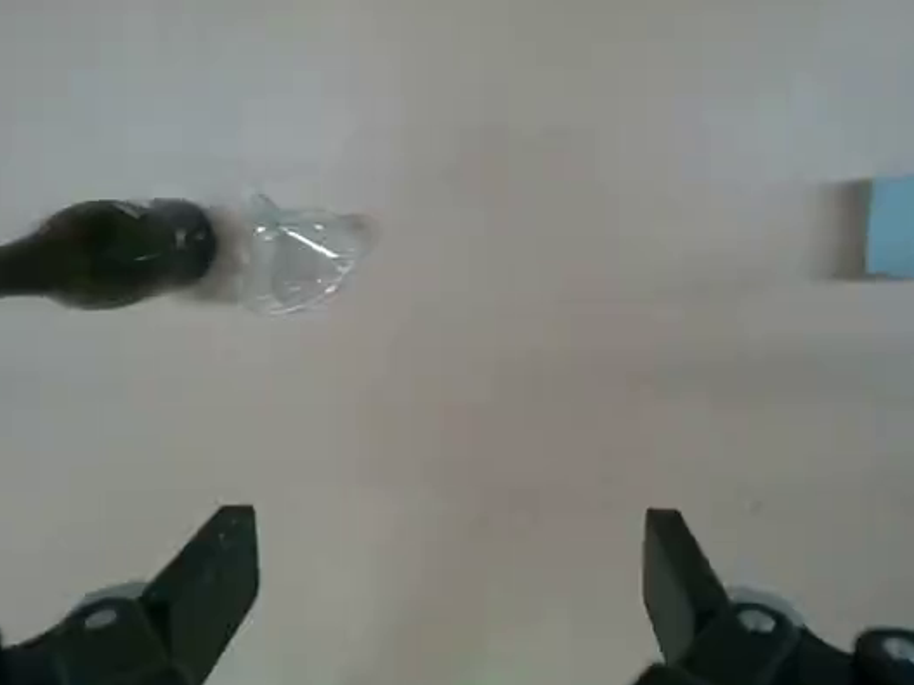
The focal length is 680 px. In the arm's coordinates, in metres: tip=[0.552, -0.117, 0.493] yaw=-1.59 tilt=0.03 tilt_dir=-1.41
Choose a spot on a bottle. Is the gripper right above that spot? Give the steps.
Bottle: pixel (99, 255)
Going straight down, the gripper lands at: (476, 291)
Gap right in the picture ≈ -0.269 m
Gap up in the picture ≈ 0.046 m
Picture right, in the arm's axes = (cos(yaw), sin(yaw)) = (cos(-1.59), sin(-1.59)) = (-0.019, -1.000)
Picture up, in the arm's axes = (-sin(yaw), cos(yaw)) = (1.000, -0.019)
Move = gap right × picture right + gap up × picture up = -0.269 × (-0.019, -1.000) + 0.046 × (1.000, -0.019) = (0.051, 0.268) m
New position = tip + move = (0.552, -0.117) + (0.051, 0.268) = (0.603, 0.151) m
Distance to move = √(0.051² + 0.268²) = 0.273 m
Lined up (within 0.02 m)? 0.273 ≥ 0.02, so no
